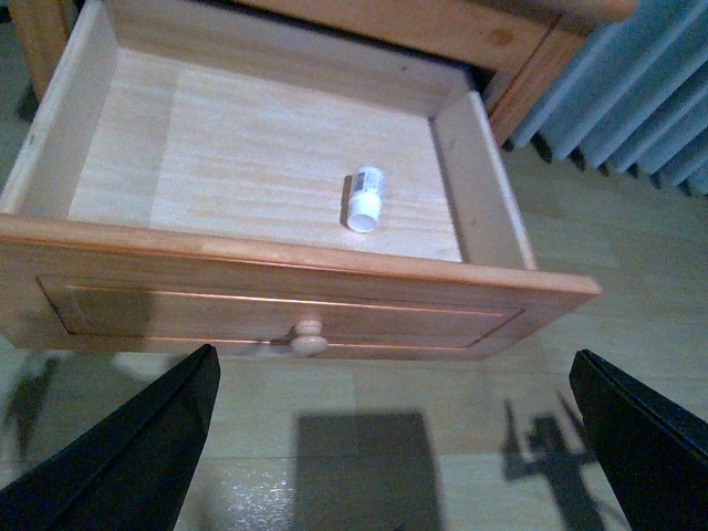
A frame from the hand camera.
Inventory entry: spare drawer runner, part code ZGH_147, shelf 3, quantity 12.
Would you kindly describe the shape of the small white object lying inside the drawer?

It is shaped like a small cylinder.

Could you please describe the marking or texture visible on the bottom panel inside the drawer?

It has a pale wood grain with fine streaks.

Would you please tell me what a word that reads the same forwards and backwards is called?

A palindrome

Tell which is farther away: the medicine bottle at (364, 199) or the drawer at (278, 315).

The medicine bottle.

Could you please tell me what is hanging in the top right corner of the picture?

A pleated blue curtain

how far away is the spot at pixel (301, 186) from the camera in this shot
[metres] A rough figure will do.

About 0.41 m.

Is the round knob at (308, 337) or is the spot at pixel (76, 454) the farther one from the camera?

The round knob at (308, 337).

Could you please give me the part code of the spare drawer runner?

ZGH_147

